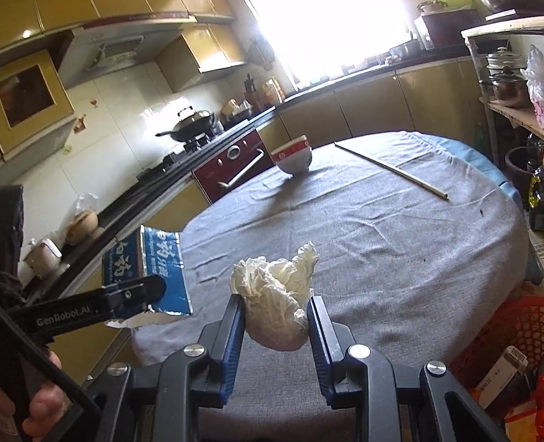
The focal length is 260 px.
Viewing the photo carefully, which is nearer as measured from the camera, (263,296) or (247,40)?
(263,296)

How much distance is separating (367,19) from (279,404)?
242.7cm

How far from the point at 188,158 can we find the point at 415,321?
1.089m

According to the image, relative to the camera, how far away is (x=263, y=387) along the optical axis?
0.812ft

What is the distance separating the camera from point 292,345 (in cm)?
11.1

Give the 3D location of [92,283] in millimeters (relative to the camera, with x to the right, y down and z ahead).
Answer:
(-539, 181, 623)

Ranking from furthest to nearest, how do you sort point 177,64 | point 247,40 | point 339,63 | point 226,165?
point 247,40 → point 339,63 → point 177,64 → point 226,165

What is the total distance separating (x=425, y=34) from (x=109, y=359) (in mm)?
2398

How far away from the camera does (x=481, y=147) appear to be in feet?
3.936

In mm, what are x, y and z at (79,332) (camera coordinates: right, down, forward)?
(-575, 322, 558)

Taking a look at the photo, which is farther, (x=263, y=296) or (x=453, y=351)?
(x=453, y=351)

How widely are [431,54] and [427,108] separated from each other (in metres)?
0.398

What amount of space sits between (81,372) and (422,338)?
2.813 ft

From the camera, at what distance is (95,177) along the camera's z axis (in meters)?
1.167

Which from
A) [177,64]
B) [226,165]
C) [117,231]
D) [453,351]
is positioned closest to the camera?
[453,351]

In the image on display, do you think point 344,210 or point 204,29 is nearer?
point 344,210

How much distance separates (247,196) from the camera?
2.718 feet

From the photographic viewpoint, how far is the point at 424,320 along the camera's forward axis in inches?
8.76

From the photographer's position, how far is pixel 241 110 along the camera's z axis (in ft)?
6.511

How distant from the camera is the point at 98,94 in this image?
3.902ft

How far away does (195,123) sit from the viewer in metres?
1.401

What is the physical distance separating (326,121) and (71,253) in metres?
1.660

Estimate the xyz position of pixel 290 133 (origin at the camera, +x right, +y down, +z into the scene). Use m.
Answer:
(0.130, -0.636, 1.803)
